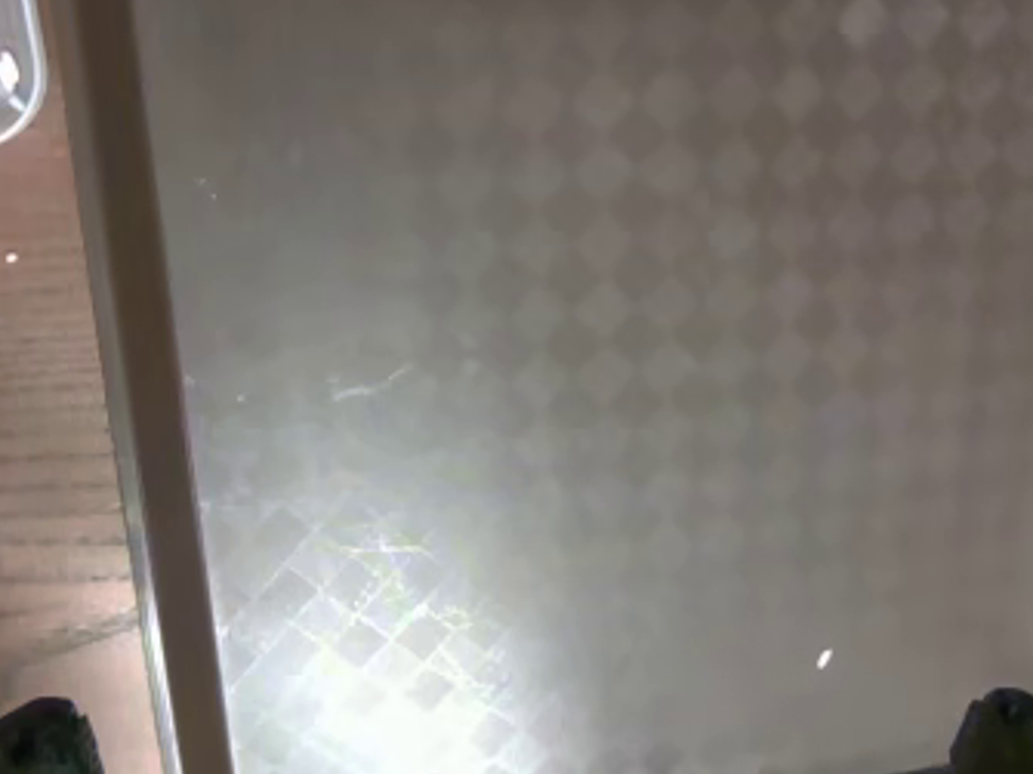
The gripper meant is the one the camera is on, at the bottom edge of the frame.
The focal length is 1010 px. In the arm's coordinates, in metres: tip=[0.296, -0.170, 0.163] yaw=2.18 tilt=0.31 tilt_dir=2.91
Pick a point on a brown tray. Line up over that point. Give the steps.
Brown tray: at (639, 158)
Spot straight below the gripper: (360, 364)
Offset right in the image ≈ 0.072 m
Offset up in the image ≈ 0.051 m
Image right, in the arm's axes = (cos(yaw), sin(yaw)) = (cos(2.18), sin(2.18)) = (-0.572, 0.820)
Image up, in the arm's axes = (-sin(yaw), cos(yaw)) = (-0.820, -0.572)
Move = offset right · image right + offset up · image up = 0.072 · (-0.572, 0.820) + 0.051 · (-0.820, -0.572) = (-0.083, 0.030) m
Target = tip + move = (0.296, -0.170) + (-0.083, 0.030) = (0.213, -0.140) m
Length of the move = √((-0.083)² + 0.030²) = 0.088 m
Lined up to begin with (within 0.02 m)? 0.088 ≥ 0.02, so no
